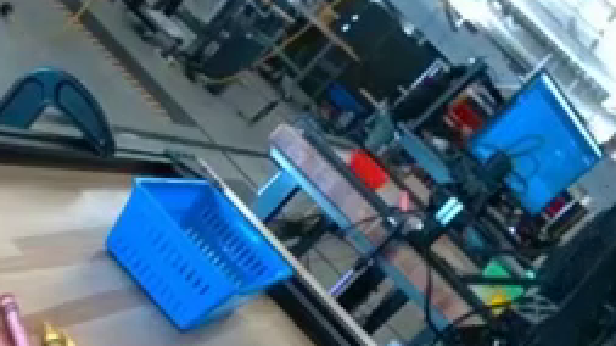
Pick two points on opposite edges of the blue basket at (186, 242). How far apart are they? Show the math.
Physical size ≈ 10.9 cm
Edges: (134, 187), (239, 302)
Size in the image = sqrt((239 - 134)^2 + (302 - 187)^2) = 156 px
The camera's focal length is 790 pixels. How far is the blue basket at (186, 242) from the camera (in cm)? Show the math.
Distance = focal length * physical size / size in the image = 790 * 10.9 / 156 = 55.2 cm
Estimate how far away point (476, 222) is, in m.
2.230
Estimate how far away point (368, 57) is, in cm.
446.0
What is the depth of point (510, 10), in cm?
424.9
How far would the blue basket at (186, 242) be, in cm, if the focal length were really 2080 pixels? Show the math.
Distance = focal length * physical size / size in the image = 2080 * 10.9 / 156 = 145.3 cm
